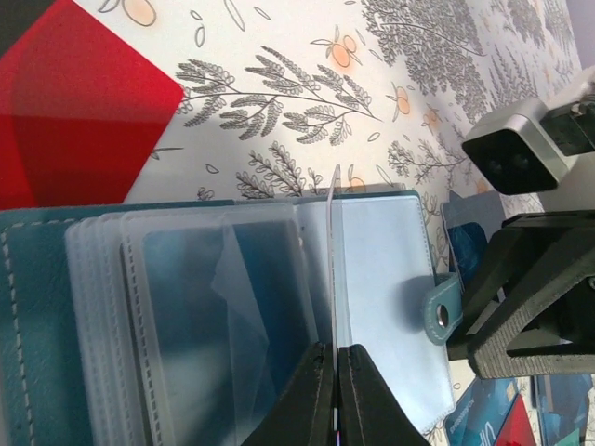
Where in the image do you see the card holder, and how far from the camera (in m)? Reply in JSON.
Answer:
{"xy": [27, 307], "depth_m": 0.085}

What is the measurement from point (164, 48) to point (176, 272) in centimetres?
6.8

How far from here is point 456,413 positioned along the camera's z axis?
0.188m

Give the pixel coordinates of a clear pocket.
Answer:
[213, 307]

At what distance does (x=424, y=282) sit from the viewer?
16.5 centimetres

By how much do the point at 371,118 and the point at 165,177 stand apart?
0.349ft

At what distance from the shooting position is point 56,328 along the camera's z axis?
0.286ft

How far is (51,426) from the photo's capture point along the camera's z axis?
8.5 centimetres

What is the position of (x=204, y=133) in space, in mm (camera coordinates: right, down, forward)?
(-28, -27, 125)

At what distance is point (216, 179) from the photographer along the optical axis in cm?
12.5

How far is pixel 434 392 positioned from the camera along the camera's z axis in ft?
0.530

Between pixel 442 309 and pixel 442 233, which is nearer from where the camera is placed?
pixel 442 309

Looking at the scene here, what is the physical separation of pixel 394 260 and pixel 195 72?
95 millimetres

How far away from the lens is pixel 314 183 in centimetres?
15.3

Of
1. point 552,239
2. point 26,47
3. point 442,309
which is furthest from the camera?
point 552,239

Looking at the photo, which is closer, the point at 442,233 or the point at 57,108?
the point at 57,108

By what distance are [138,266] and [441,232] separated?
0.160m

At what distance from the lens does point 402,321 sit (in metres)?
0.154

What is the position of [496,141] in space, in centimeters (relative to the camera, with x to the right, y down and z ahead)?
(9.7, -4.0, 18.8)
